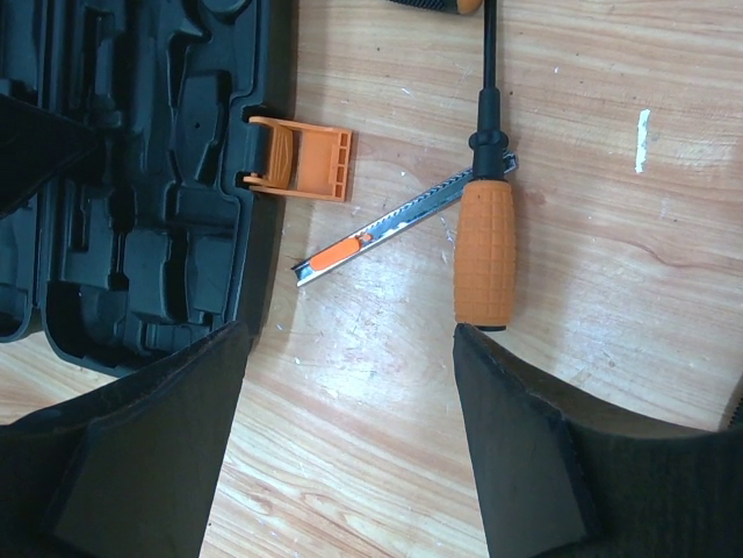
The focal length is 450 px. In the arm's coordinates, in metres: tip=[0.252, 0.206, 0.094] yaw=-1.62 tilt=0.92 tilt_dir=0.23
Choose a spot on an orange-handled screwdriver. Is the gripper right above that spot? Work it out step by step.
Orange-handled screwdriver: pixel (485, 231)
Where the gripper would land: (410, 315)
Error right in the picture ≈ 0.039 m
Error up in the picture ≈ 0.038 m
Picture right, in the arm's axes = (cos(yaw), sin(yaw)) = (cos(-1.62), sin(-1.62)) = (-0.049, -0.999)
Picture up, in the arm's axes = (-sin(yaw), cos(yaw)) = (0.999, -0.049)
Move = error right · picture right + error up · picture up = 0.039 · (-0.049, -0.999) + 0.038 · (0.999, -0.049) = (0.036, -0.041) m
Target = tip + move = (0.252, 0.206) + (0.036, -0.041) = (0.288, 0.165) m
Length of the move = √(0.036² + (-0.041)²) = 0.055 m
Lined up (within 0.02 m)? 0.055 ≥ 0.02, so no
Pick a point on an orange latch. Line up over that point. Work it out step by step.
Orange latch: pixel (318, 167)
Where the gripper would land: (410, 315)
Error right in the picture ≈ -0.045 m
Error up in the picture ≈ 0.074 m
Picture right, in the arm's axes = (cos(yaw), sin(yaw)) = (cos(-1.62), sin(-1.62)) = (-0.049, -0.999)
Picture up, in the arm's axes = (-sin(yaw), cos(yaw)) = (0.999, -0.049)
Move = error right · picture right + error up · picture up = -0.045 · (-0.049, -0.999) + 0.074 · (0.999, -0.049) = (0.076, 0.041) m
Target = tip + move = (0.252, 0.206) + (0.076, 0.041) = (0.328, 0.247) m
Length of the move = √(0.076² + 0.041²) = 0.086 m
Lined up before the move (within 0.02 m)? 0.086 ≥ 0.02, so no
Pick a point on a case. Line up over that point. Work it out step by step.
Case: pixel (137, 250)
Where the gripper would land: (410, 315)
Error right in the picture ≈ -0.146 m
Error up in the picture ≈ 0.033 m
Picture right, in the arm's axes = (cos(yaw), sin(yaw)) = (cos(-1.62), sin(-1.62)) = (-0.049, -0.999)
Picture up, in the arm's axes = (-sin(yaw), cos(yaw)) = (0.999, -0.049)
Move = error right · picture right + error up · picture up = -0.146 · (-0.049, -0.999) + 0.033 · (0.999, -0.049) = (0.040, 0.144) m
Target = tip + move = (0.252, 0.206) + (0.040, 0.144) = (0.292, 0.350) m
Length of the move = √(0.040² + 0.144²) = 0.149 m
Lined up before the move (within 0.02 m)? 0.149 ≥ 0.02, so no
